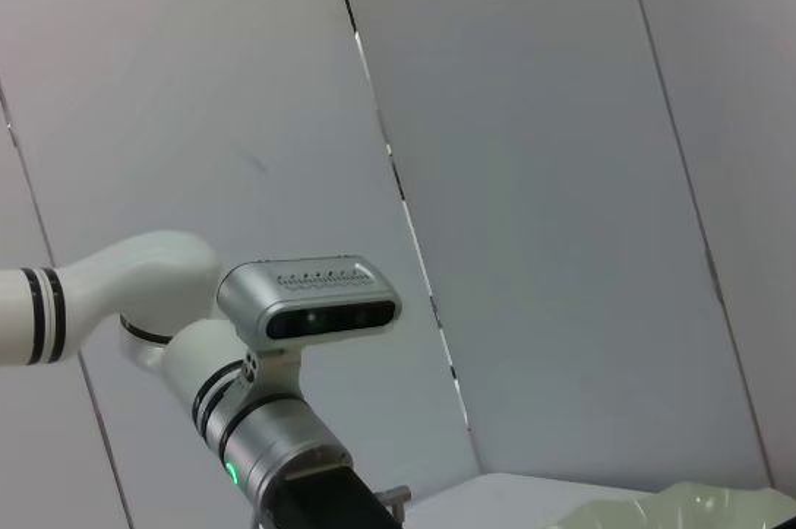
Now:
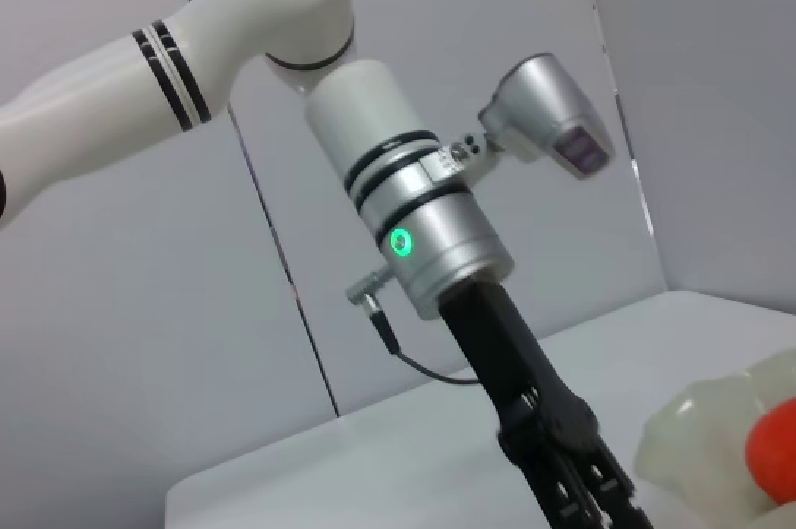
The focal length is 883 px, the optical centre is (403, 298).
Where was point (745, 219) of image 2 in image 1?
[546, 402]
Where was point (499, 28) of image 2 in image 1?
[325, 233]
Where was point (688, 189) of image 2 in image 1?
[496, 377]
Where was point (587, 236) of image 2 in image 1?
[408, 422]
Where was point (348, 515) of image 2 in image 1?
out of view
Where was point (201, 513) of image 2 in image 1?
out of view
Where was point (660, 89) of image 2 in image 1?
[467, 289]
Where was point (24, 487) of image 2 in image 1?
out of view
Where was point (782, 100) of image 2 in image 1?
[568, 295]
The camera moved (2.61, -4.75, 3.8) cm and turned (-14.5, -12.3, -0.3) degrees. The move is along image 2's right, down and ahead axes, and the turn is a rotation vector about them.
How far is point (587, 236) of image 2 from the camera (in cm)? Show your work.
Match in image 1: (408, 422)
Lens distortion: small
Without the rotation = (408, 422) rotated by (14.5, 12.3, 0.3) degrees = (601, 197)
Disparity in y = 197 - 236 = -39 px
Pixels from centre = 197 - 298 = -101 px
Depth = (focal length × move down - pixels from centre × move ahead) / disparity = (883 × (-4.75) - (-101) × 3.8) / (-39) = (-4194.25 - (-383.8)) / (-39) = -3810.45 / (-39) = 97.7 cm
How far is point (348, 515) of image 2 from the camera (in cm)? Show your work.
Match in image 1: out of view, so can't triangulate
Estimated depth ≈ 70.1 cm
